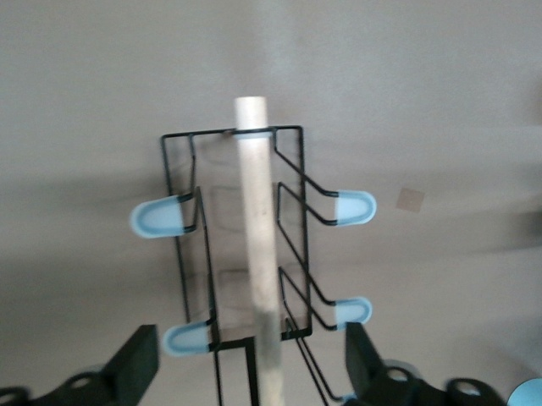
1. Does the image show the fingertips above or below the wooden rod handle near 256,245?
Below
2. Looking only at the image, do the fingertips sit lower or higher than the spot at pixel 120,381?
Higher
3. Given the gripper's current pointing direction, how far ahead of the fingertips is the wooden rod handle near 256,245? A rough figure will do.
0.03 m
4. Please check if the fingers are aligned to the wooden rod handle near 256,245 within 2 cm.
No
